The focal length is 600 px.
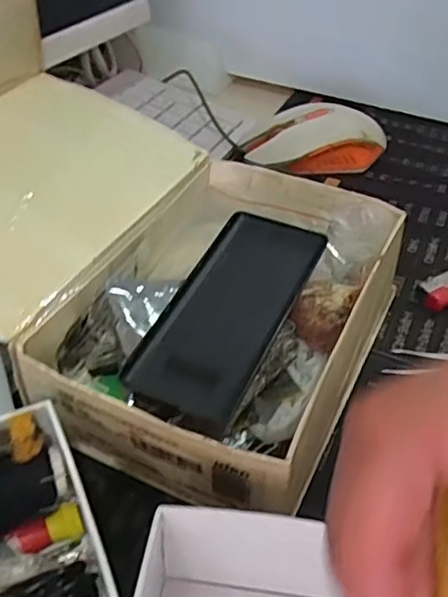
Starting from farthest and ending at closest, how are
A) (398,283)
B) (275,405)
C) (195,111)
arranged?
(195,111) → (398,283) → (275,405)

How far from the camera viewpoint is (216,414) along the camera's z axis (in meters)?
0.249

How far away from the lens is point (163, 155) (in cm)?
35.9

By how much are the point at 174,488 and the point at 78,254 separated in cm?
12.3

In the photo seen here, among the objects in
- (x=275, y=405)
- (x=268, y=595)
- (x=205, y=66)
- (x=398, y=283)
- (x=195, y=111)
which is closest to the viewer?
(x=268, y=595)

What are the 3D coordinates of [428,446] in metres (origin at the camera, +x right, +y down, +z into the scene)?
(0.036, 0.026, 0.105)

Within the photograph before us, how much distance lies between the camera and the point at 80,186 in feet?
1.065

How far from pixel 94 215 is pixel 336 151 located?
0.233m

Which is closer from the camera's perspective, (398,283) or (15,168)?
(15,168)

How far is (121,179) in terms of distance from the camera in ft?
1.095

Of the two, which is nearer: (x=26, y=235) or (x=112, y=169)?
(x=26, y=235)

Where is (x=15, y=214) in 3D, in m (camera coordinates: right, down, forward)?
(-0.105, -0.042, 0.303)

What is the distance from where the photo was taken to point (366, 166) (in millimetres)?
482

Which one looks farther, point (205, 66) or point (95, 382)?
point (205, 66)

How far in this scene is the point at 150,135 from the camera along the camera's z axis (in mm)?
365

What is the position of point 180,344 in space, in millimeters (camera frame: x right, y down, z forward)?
(-20, 22, 279)

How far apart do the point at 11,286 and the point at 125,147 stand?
11.8 cm

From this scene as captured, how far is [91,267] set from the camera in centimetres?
29.8

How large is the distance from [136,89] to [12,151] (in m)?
0.218

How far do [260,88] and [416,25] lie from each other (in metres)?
0.153

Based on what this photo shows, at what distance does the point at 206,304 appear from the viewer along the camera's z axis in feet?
0.967

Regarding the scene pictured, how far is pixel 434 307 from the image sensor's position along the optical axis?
36.0cm

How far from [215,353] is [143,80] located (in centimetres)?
34.0
